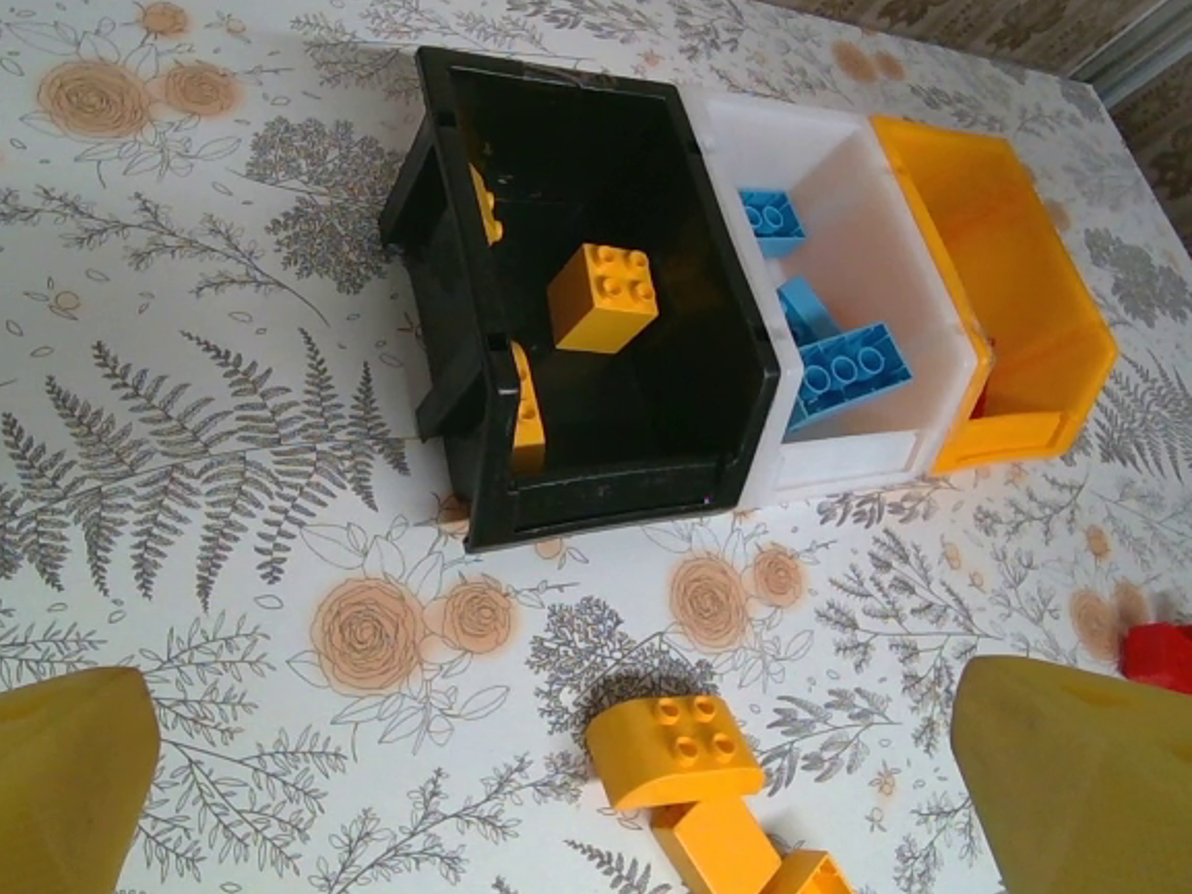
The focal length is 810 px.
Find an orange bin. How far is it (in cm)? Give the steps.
Location: (1038, 331)
Edge pixels: (977, 134), (1032, 456)
Span in pixels = √((1032 − 977)² + (456 − 134)²) = 327 px
Physical span ≈ 18.0 cm
Distance from the camera = focal length × physical span / span in pixels = 810 × 18.0 / 327 = 44.6 cm
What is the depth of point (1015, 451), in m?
0.422
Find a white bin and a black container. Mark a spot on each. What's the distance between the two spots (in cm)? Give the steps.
White bin: pixel (864, 259), depth ≈ 40.3 cm
Black container: pixel (583, 155), depth ≈ 36.5 cm
Offset in the image plane ≈ 14.9 cm
Depth offset = 40.3 − 36.5 = 3.8 cm
Distance = √(offset in the image plane² + depth offset²) = √(14.9² + 3.8²) = 15.4 cm
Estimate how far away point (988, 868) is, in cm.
35.2
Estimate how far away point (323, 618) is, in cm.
27.8
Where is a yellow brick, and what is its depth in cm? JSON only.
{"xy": [602, 294], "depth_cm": 33.4}
